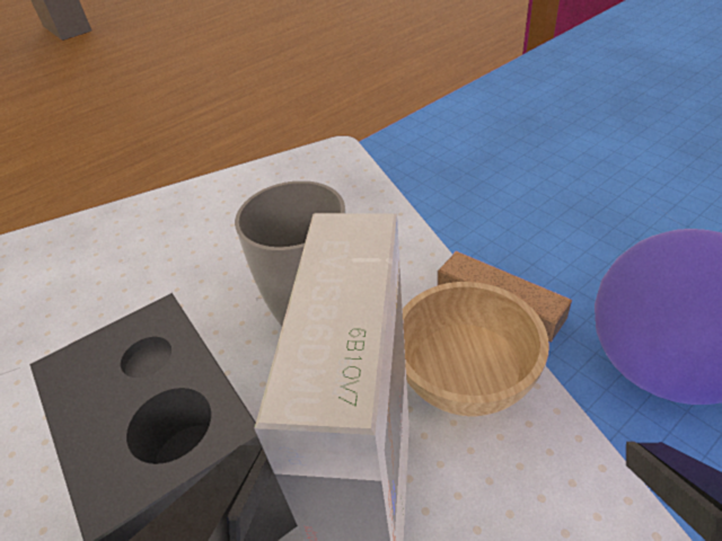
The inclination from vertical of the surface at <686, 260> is 67 degrees.
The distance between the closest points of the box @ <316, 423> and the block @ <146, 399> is 15 mm.
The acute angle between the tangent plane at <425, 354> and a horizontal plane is 0 degrees.
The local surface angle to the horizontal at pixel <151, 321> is 0 degrees.
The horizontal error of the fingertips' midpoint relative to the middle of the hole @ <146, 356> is 104 mm.
